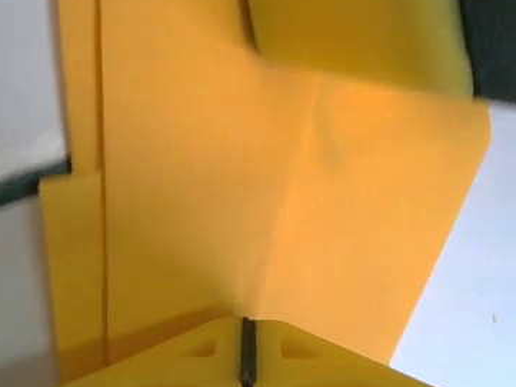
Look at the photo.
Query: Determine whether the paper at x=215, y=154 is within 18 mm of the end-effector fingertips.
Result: no
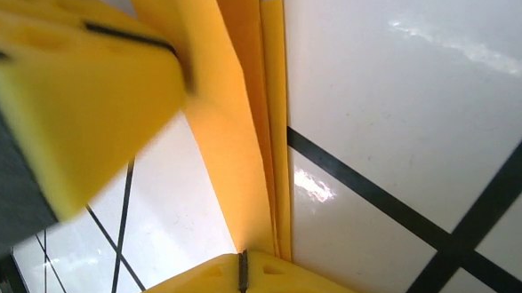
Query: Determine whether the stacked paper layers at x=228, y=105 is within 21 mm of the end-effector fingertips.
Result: no
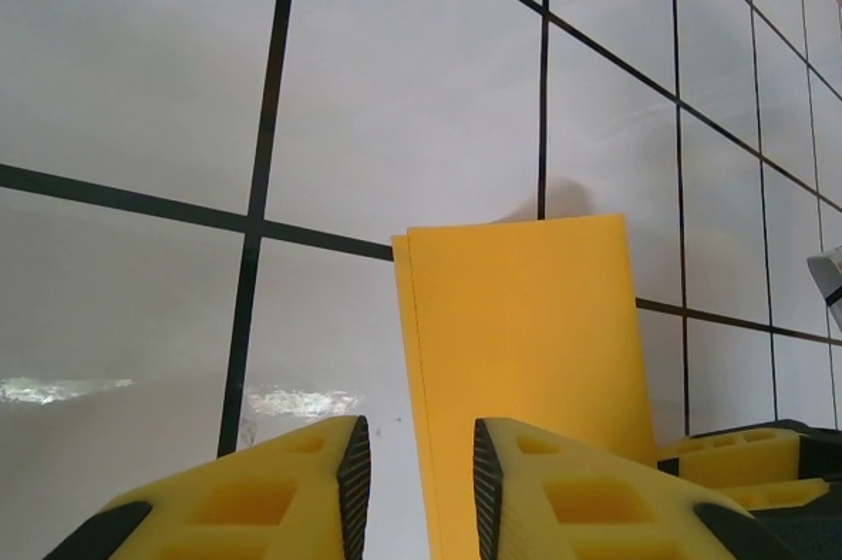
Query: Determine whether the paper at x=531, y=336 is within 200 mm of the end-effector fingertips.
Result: yes
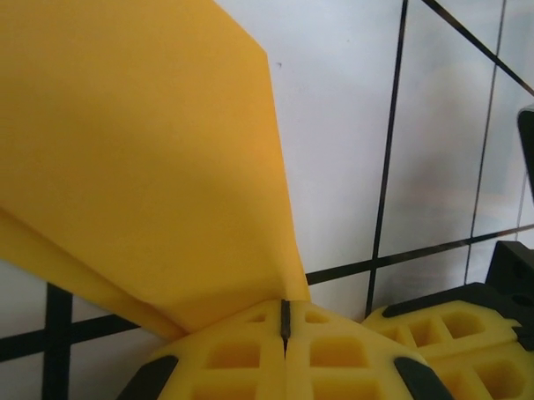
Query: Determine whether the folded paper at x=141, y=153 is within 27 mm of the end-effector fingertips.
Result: no
